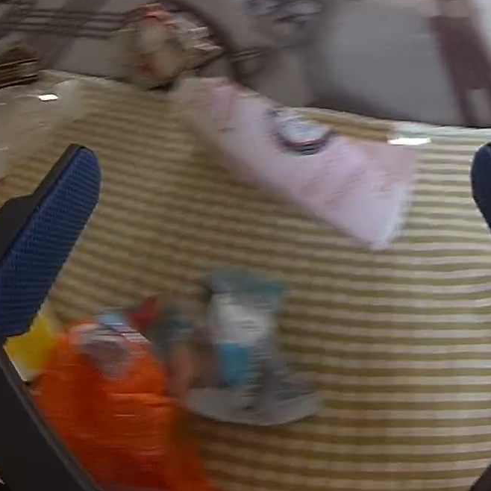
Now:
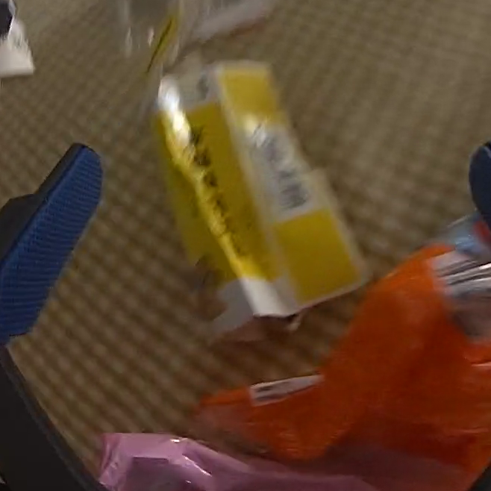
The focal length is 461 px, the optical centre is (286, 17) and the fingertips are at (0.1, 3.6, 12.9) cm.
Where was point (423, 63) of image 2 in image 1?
[117, 202]
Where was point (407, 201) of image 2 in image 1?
[103, 305]
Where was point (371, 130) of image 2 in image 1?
[77, 256]
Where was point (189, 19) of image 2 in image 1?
out of view
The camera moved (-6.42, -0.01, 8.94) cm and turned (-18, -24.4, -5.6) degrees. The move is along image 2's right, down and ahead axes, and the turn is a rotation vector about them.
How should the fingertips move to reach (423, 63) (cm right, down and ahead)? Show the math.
Match in image 1: (117, 202)
Lens distortion: too large to triangulate
Depth ≈ 23.5 cm
Right of the camera ≈ 7.2 cm
Down from the camera ≈ 2.4 cm
From the fingertips = (right, down, depth) - fingertips = (7.2, 2.4, 23.5) - (0.1, 3.6, 12.9) = (7.1, -1.2, 10.6) cm
Between the fingers? no
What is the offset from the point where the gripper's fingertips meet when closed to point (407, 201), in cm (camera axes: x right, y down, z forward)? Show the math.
Match in image 1: (103, 305)
Lens distortion: too large to triangulate
Depth ≈ 18.7 cm
Right of the camera ≈ 5.3 cm
Down from the camera ≈ 8.1 cm
From the fingertips = (right, down, depth) - fingertips = (5.3, 8.1, 18.7) - (0.1, 3.6, 12.9) = (5.2, 4.5, 5.8) cm
Between the fingers? no
